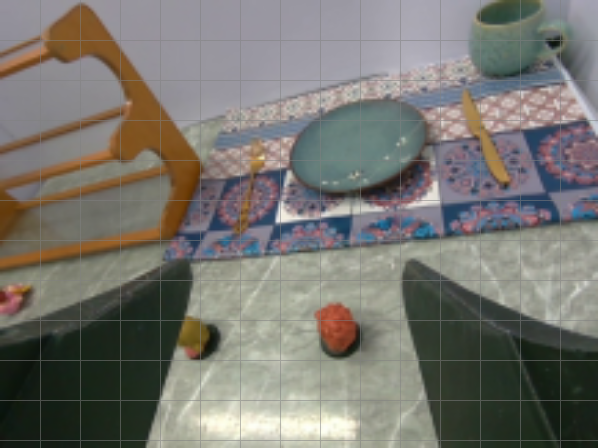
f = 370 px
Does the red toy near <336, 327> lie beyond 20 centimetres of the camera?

Yes.

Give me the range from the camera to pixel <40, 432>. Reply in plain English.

7.1 centimetres, roughly.

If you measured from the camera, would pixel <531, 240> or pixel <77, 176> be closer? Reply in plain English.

Pixel <531, 240> is the nearer one.

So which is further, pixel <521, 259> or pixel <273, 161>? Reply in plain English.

Pixel <273, 161> is deeper.

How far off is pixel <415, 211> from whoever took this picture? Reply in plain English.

Its depth is about 47.0 centimetres.

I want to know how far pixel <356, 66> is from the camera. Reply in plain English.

It's about 71.7 centimetres away.

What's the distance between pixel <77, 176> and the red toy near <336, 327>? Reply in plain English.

The distance is about 80.0 centimetres.

